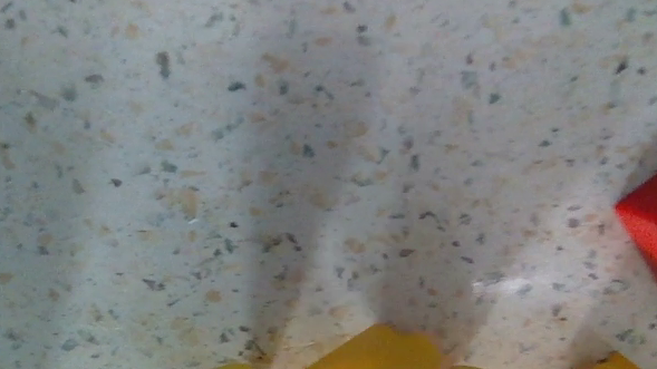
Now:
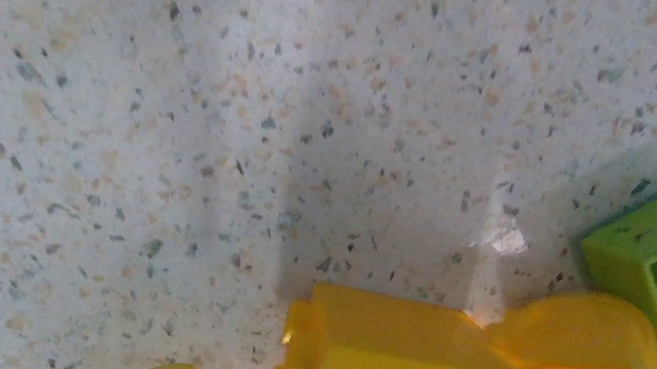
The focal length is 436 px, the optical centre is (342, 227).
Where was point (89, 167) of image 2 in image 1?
[477, 187]
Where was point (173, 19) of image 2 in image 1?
[618, 73]
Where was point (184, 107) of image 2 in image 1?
[585, 158]
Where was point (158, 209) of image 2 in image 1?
[516, 244]
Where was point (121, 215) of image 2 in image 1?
[481, 240]
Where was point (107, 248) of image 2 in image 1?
[454, 266]
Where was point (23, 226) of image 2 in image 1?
[391, 224]
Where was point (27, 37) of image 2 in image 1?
[485, 46]
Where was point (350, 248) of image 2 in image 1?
[651, 326]
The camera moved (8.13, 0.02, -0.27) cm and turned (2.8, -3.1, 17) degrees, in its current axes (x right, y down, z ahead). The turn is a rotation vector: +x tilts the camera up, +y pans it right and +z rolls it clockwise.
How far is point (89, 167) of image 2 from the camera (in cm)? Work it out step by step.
Match in image 1: (477, 187)
Lens distortion: small
With the camera's turn undone = (477, 187) rotated by (-2.8, 3.1, -17) degrees = (487, 166)
Shift in x = 487 − 89 = 398 px
Pixels from centre = 487 − 342 = 145 px
Depth = (focal length × move right − pixels from centre × move ahead) / shift = (436 × 8.13 − 145 × (-0.27)) / 398 = (3544.68 − (-39.15)) / 398 = 3583.83 / 398 = 9.0 cm
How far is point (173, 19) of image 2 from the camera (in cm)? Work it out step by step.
Match in image 1: (618, 73)
Lens distortion: small
With the camera's turn undone = (618, 73) rotated by (-2.8, 3.1, -17) degrees = (590, 14)
Shift in x = 590 − 173 = 417 px
Pixels from centre = 590 − 342 = 248 px
Depth = (focal length × move right − pixels from centre × move ahead) / shift = (436 × 8.13 − 248 × (-0.27)) / 417 = (3544.68 − (-66.96)) / 417 = 3611.64 / 417 = 8.7 cm
